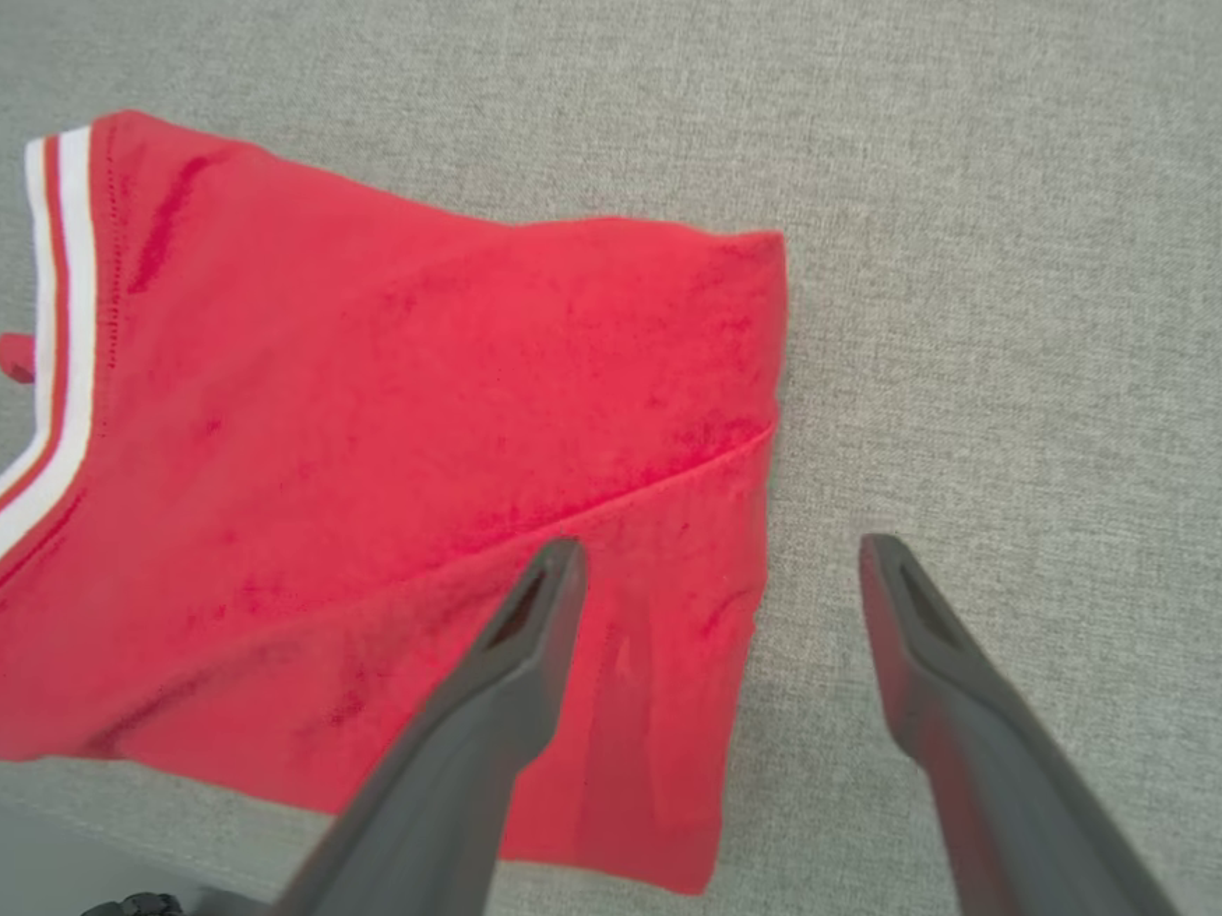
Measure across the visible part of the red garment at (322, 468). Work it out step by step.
Actual size ≈ 14.6 cm
Opposite edges: (264, 796), (373, 190)
Size in pixels = √((373 - 264)² + (796 - 190)²) = 616 px
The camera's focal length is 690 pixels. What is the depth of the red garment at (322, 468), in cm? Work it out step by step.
Distance = focal length · actual size / size in pixels = 690 · 14.6 / 616 = 16.4 cm
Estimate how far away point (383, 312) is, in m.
0.158
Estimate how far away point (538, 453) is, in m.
0.159
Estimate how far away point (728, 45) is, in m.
0.197
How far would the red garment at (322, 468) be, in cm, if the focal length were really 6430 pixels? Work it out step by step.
Distance = focal length · actual size / size in pixels = 6430 · 14.6 / 616 = 152.4 cm
